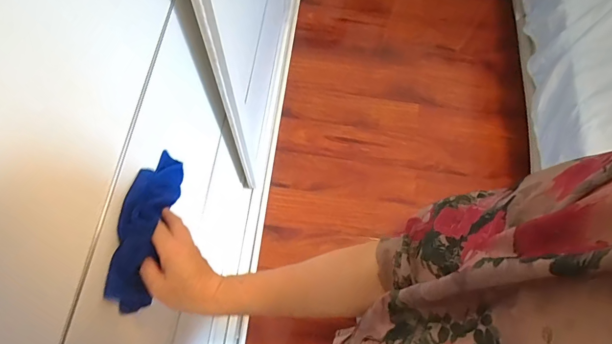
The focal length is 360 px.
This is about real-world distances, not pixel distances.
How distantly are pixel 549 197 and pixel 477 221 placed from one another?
79 millimetres

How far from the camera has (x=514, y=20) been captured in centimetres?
157.4

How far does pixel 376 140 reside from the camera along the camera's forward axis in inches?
56.59

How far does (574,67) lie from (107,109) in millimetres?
1560

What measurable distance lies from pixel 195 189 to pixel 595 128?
122.1 cm

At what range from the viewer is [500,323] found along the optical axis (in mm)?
215

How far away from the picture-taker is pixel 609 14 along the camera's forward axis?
3.834 ft

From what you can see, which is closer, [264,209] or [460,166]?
[264,209]

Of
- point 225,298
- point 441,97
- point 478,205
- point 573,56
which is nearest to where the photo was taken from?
point 478,205

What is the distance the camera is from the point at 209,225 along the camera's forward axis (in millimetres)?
1204

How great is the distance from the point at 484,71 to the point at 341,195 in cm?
83.8

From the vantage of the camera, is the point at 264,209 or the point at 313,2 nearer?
the point at 264,209

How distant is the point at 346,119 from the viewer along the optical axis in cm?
145.5

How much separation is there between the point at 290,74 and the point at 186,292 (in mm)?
1256

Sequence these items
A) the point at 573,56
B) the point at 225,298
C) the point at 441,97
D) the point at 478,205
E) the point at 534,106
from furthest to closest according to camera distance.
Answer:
the point at 441,97 > the point at 534,106 > the point at 573,56 > the point at 225,298 > the point at 478,205

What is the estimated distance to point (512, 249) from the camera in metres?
0.218

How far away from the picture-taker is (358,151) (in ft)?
4.637

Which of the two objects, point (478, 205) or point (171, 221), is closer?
point (478, 205)

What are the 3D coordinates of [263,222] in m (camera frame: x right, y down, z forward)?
(-0.145, 0.172, 1.240)

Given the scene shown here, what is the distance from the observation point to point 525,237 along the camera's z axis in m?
0.209

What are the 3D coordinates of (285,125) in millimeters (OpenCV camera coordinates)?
(-83, -185, 1437)

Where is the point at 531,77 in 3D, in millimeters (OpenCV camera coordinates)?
(858, -360, 1375)

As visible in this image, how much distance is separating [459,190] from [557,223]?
1259mm
